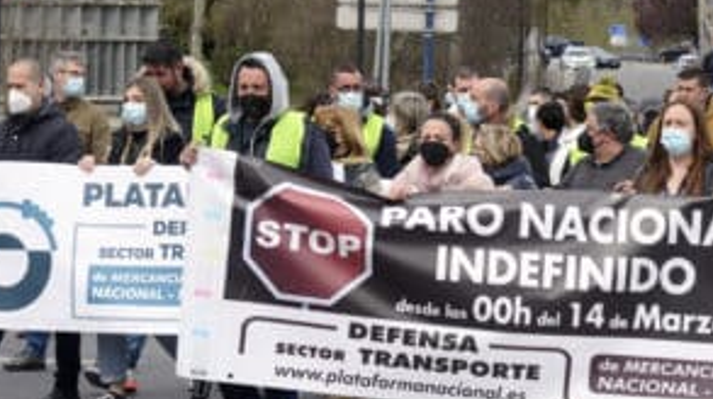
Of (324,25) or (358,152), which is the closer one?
(358,152)

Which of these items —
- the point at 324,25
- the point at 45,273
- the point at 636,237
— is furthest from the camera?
the point at 324,25

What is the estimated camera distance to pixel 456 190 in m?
13.8

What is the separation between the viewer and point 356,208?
13.8 meters

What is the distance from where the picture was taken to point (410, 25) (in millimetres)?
40239

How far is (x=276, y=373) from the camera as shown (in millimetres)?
13811

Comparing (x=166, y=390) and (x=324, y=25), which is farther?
(x=324, y=25)

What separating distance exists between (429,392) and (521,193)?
103 cm

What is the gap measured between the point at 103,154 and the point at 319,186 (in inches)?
128

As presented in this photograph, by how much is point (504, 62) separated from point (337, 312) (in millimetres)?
44536

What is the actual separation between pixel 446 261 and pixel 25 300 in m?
3.10

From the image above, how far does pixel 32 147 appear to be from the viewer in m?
16.1

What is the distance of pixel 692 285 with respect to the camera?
528 inches

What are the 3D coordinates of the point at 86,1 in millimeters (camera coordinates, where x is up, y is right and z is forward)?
(3727, -5073, 54531)

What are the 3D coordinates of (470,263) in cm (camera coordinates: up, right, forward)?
(-30, 54, 1361)

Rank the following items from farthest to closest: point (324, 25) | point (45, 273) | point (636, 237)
point (324, 25) → point (45, 273) → point (636, 237)

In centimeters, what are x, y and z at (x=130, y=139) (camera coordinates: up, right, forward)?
(33, -125, 1611)

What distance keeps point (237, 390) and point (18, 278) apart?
2.25 meters

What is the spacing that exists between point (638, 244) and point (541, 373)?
0.77m

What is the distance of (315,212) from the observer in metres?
13.8

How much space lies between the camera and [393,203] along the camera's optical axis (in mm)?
13731

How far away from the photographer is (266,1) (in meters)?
60.6

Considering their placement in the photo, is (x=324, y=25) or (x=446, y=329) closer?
(x=446, y=329)
